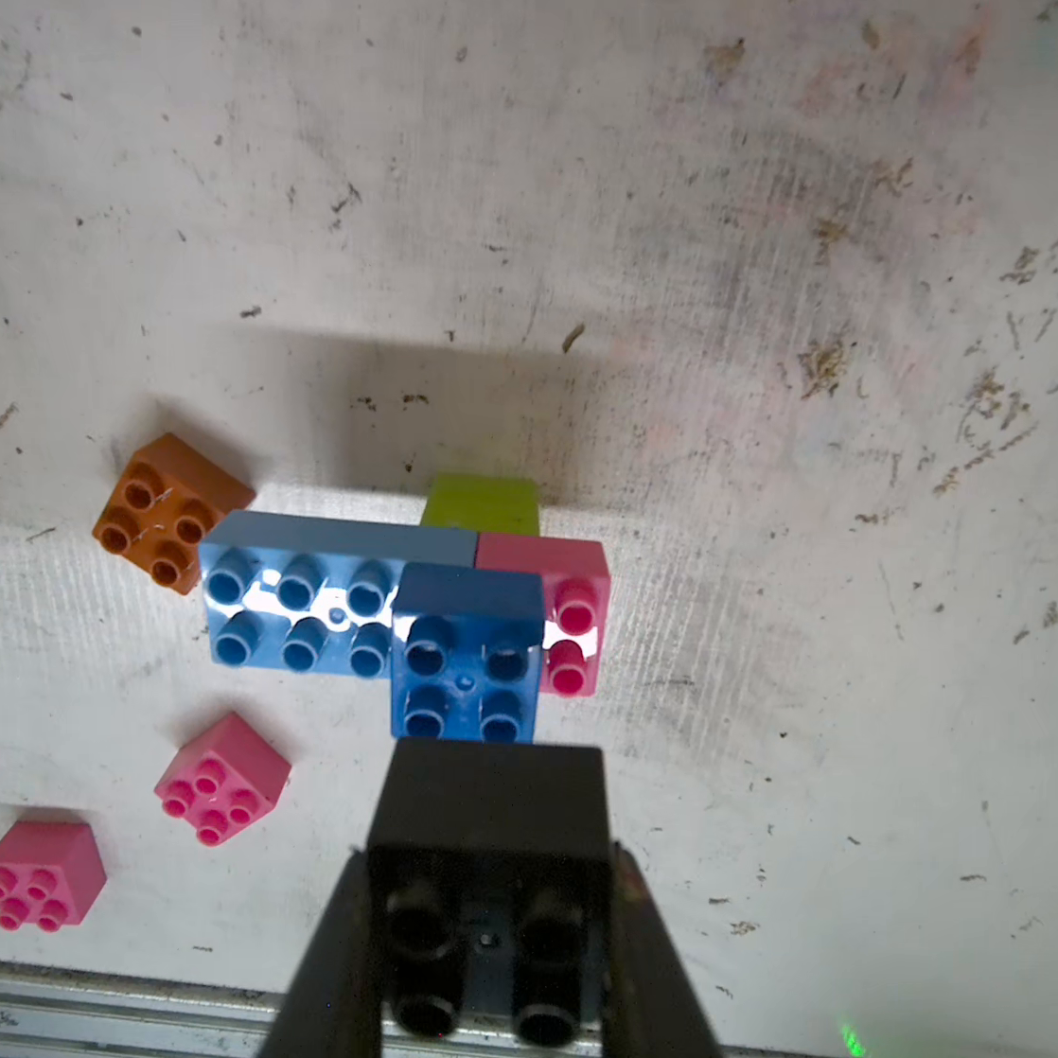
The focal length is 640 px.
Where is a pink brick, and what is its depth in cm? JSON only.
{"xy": [219, 789], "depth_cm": 22.3}
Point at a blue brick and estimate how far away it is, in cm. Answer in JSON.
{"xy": [300, 580], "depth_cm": 14.4}
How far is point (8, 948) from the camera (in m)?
0.28
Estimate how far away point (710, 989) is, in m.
0.29
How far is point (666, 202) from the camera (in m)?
0.17
